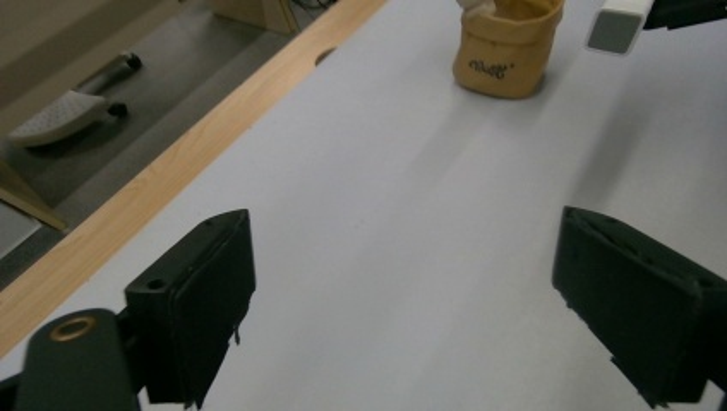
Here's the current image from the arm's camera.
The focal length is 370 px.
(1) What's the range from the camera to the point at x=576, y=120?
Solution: Around 30.9 cm.
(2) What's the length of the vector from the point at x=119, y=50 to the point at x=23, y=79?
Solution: Around 26.3 cm.
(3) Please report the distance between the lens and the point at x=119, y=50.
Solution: Around 115.9 cm.
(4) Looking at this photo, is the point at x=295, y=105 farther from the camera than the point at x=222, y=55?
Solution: No.
